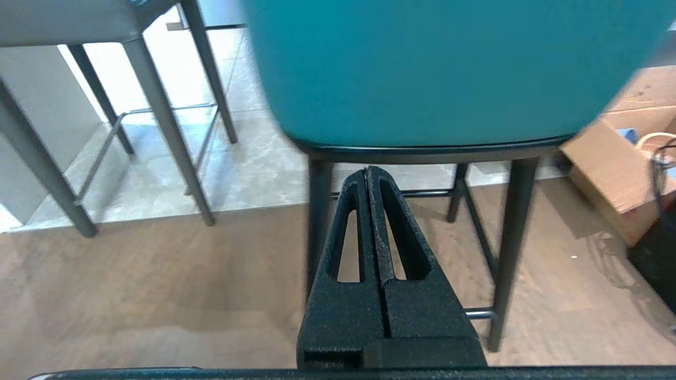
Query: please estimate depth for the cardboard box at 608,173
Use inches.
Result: It's roughly 33.5 inches from the lens.
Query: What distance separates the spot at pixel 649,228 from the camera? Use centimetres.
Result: Depth: 80.0 centimetres.
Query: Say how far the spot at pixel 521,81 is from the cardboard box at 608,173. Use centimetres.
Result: I get 78.3 centimetres.
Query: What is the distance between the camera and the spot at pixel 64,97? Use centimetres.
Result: Roughly 122.4 centimetres from the viewpoint.
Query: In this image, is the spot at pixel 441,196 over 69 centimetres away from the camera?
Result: Yes.
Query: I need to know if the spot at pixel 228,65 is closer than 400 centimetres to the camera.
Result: Yes.
